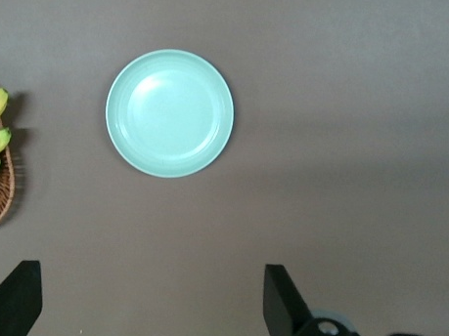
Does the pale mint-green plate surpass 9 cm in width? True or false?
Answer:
True.
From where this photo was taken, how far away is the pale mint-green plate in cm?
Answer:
Looks like 60.6 cm.
